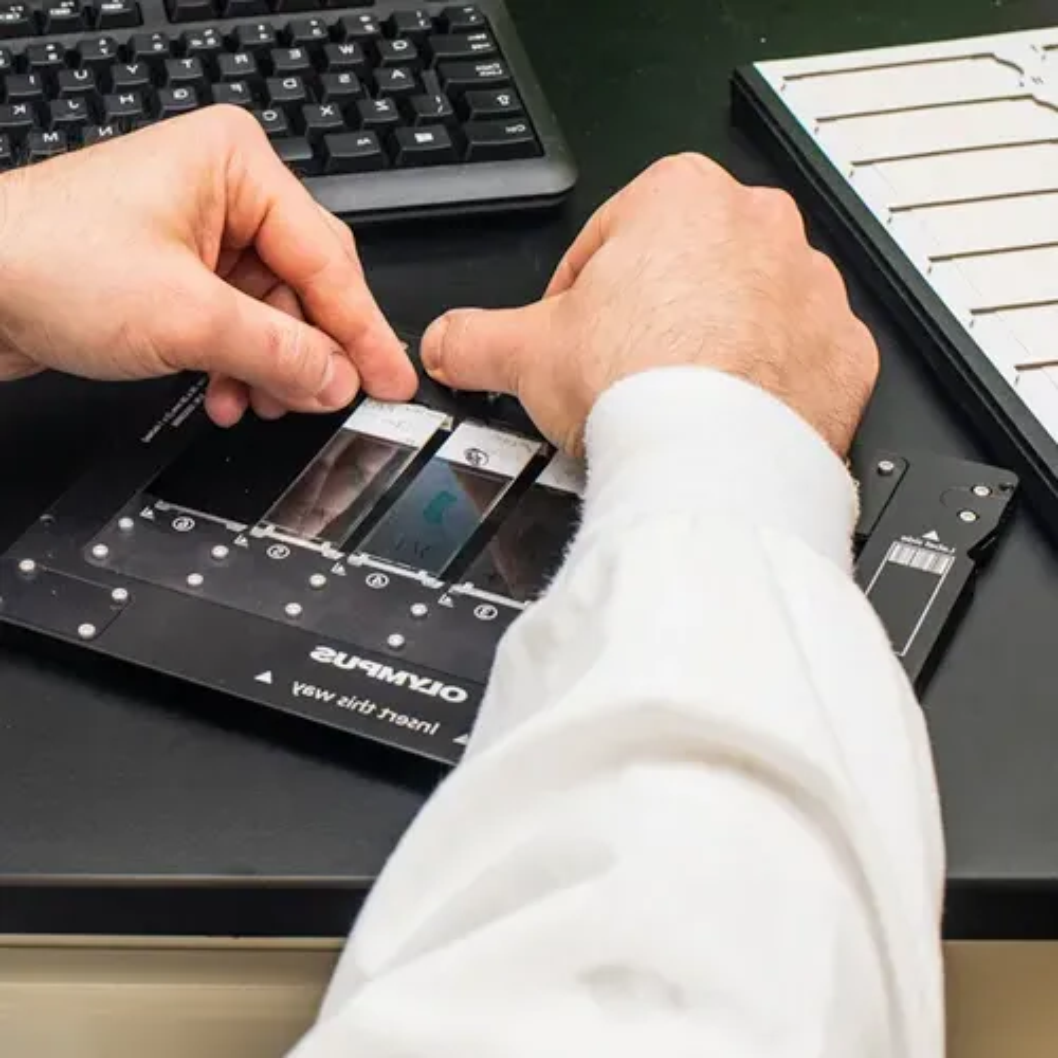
| real length of the keyboard key at [500, 140] | 26 mm |
| estimated depth of the keyboard key at [500, 140] | 944 mm |
